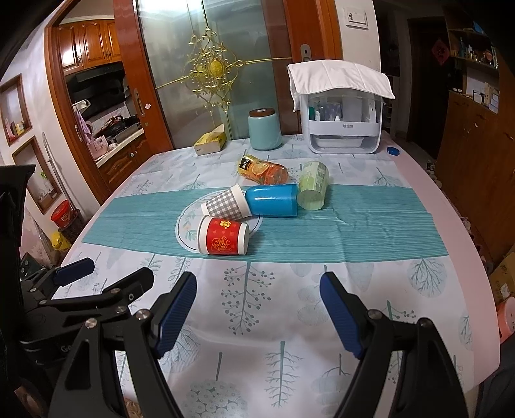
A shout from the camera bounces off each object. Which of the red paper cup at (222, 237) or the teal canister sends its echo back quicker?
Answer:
the red paper cup
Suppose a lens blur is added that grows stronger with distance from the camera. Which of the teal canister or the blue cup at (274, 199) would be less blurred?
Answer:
the blue cup
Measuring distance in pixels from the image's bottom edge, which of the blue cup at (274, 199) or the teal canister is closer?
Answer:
the blue cup
